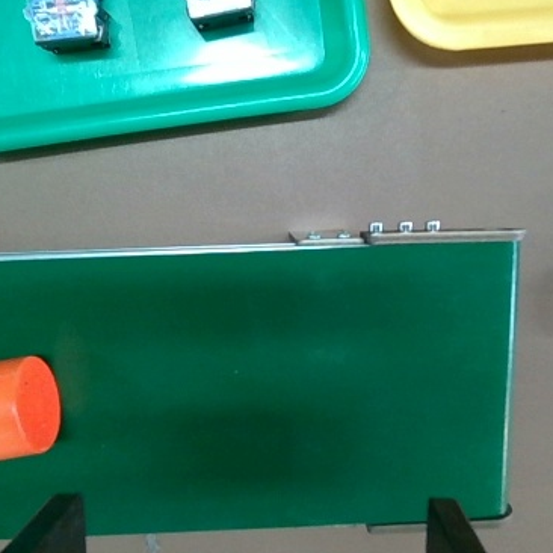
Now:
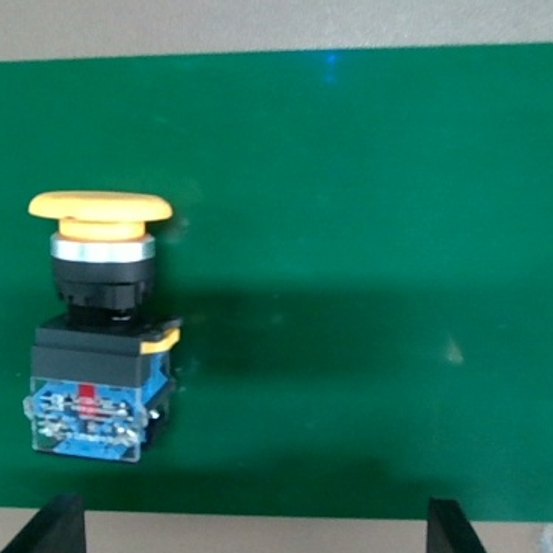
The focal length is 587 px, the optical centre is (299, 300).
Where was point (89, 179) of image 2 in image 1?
out of view
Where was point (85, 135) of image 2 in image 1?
out of view
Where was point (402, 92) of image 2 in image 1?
out of view
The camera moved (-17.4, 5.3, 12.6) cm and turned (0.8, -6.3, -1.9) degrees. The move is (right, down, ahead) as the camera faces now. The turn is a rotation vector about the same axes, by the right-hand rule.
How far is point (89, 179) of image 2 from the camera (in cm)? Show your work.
Same point in image 1: out of view, so can't triangulate
Depth ≈ 18.1 cm
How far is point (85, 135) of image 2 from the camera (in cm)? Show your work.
Same point in image 1: out of view, so can't triangulate
Depth ≈ 17.8 cm
